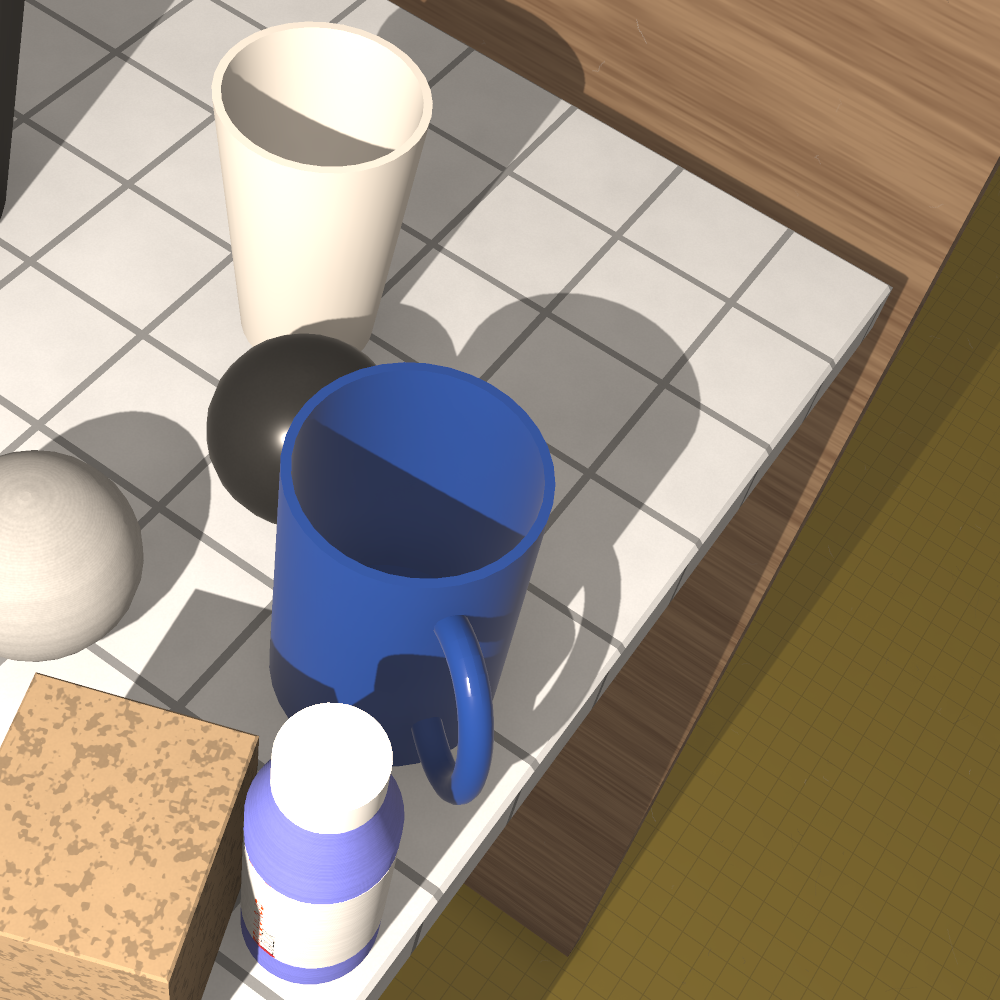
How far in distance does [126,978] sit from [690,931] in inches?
45.34

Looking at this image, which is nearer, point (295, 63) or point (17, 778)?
point (17, 778)

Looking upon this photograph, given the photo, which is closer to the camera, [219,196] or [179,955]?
[179,955]

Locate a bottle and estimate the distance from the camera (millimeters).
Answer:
(320, 845), 406 millimeters

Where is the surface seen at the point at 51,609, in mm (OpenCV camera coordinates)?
(-134, 33, 482)

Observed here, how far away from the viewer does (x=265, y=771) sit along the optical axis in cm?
42.1

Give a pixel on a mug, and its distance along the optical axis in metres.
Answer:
(410,512), 0.534 metres

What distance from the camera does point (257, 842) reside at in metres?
0.417

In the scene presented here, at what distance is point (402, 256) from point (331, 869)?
0.306 meters

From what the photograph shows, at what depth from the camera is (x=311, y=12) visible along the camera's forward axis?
0.725 m

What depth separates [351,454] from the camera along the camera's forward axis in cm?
49.9

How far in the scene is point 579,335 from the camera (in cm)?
63.9

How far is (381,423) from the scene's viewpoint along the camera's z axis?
492 mm

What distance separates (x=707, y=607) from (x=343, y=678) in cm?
52.4

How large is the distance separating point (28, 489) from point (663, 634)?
0.597 meters

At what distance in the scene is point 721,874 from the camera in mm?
1518

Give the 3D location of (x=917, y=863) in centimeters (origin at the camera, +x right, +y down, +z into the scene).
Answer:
(40.3, 35.1, 155.4)

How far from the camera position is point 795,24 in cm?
66.7

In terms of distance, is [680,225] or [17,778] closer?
[17,778]
